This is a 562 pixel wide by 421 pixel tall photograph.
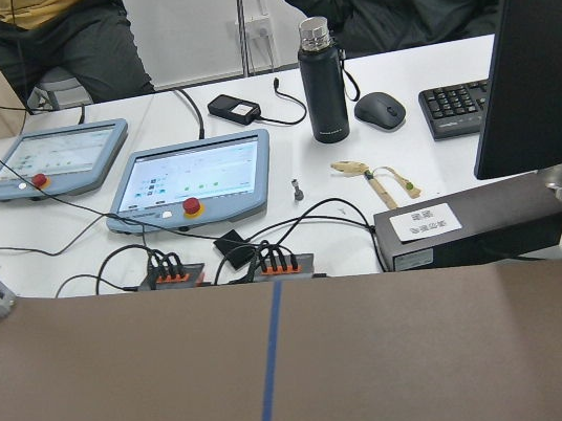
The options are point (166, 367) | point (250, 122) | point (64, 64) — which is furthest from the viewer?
point (64, 64)

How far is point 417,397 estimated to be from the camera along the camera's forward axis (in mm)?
461

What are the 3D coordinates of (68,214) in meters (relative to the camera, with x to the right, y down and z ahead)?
(-0.420, 0.007, 0.945)

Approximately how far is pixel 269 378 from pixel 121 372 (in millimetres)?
176

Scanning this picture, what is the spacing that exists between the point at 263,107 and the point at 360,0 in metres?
0.532

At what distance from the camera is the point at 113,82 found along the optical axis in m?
1.349

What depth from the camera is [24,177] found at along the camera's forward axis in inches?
40.13

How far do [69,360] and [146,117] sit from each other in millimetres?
698

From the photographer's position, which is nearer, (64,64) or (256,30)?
(64,64)

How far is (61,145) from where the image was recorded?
3.557 feet

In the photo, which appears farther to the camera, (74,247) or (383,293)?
(74,247)

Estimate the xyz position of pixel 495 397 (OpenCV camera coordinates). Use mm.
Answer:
(193, 169, 447)

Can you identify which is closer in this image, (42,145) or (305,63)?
(305,63)

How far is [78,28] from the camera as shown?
4.582 feet

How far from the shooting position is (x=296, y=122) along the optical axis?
0.991 m

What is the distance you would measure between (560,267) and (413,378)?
7.90 inches

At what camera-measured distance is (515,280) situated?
1.719 ft

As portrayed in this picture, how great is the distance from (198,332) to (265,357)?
0.090 m

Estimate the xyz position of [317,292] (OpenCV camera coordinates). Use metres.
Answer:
(0.042, 0.095, 0.565)

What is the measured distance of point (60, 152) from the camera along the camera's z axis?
1063 mm

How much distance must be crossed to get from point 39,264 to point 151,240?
22.0 centimetres

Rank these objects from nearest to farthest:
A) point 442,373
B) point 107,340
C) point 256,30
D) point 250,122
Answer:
point 442,373, point 107,340, point 250,122, point 256,30

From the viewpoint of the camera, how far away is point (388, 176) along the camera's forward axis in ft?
2.690
